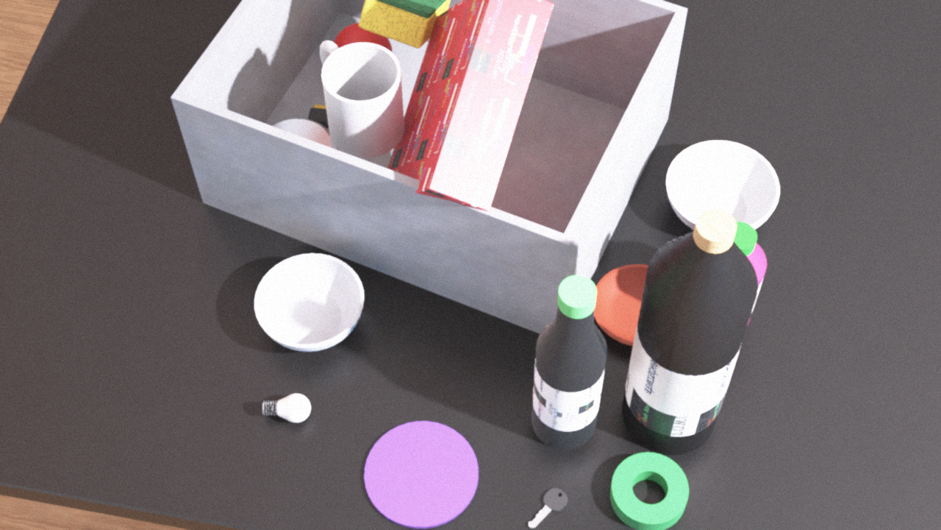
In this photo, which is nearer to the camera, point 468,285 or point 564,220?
point 468,285

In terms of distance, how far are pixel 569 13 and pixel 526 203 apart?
0.648ft

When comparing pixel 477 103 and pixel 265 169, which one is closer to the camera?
pixel 477 103

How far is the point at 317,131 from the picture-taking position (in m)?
1.399

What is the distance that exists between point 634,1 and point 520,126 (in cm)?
19.7

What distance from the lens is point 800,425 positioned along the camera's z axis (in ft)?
4.119

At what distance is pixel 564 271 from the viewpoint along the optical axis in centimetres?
120.1

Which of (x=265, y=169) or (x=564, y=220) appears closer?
(x=265, y=169)

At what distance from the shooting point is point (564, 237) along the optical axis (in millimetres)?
1167

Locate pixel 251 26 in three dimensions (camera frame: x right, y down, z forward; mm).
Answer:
(-217, -236, 1337)

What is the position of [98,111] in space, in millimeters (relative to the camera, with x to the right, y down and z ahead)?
(-404, -166, 1466)

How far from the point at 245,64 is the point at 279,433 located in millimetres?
374

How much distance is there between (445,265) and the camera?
1284 millimetres

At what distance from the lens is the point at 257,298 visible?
1.290 meters

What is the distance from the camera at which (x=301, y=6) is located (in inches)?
56.40

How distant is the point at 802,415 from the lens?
4.138ft

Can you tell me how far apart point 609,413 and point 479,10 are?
0.390 metres
